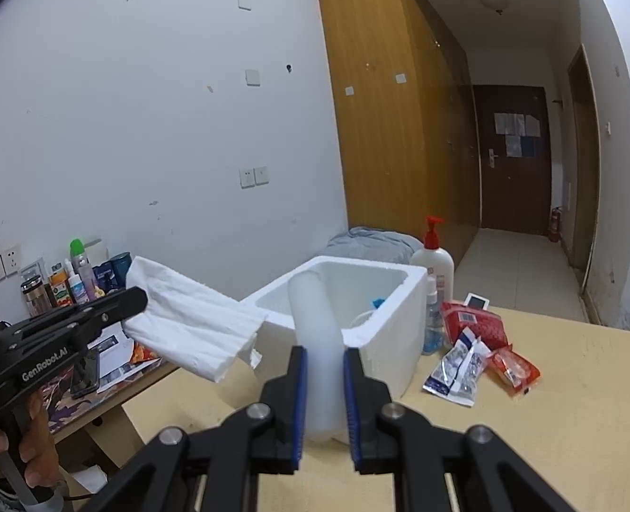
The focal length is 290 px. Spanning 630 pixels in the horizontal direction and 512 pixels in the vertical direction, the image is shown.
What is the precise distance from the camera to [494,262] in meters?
2.509

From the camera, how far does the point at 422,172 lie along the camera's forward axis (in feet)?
5.173

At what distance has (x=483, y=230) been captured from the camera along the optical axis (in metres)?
3.494

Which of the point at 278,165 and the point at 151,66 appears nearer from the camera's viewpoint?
the point at 151,66

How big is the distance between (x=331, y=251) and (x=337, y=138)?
0.767 metres

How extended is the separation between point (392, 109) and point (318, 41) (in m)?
0.717

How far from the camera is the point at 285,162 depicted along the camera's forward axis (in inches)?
59.26

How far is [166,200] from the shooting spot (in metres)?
1.033

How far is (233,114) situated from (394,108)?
0.936 m

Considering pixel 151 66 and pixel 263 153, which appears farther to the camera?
pixel 263 153

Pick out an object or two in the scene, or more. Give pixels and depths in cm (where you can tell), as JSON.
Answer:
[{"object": "wooden table", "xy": [583, 413]}, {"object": "foam box", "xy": [395, 342], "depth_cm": 28.0}, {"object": "white foam tube", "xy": [317, 332], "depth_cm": 13.5}, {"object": "red-pump lotion bottle", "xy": [437, 261], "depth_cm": 45.4}]

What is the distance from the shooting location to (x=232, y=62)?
1.144 meters

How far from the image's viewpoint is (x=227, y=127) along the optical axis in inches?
47.37

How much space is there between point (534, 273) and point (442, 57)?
2104 mm

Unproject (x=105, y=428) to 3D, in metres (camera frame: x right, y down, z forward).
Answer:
(-0.431, 0.332, 0.391)

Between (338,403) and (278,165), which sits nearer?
(338,403)

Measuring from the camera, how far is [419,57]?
4.648 feet

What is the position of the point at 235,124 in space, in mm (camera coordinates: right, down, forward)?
(-372, -623, 1234)
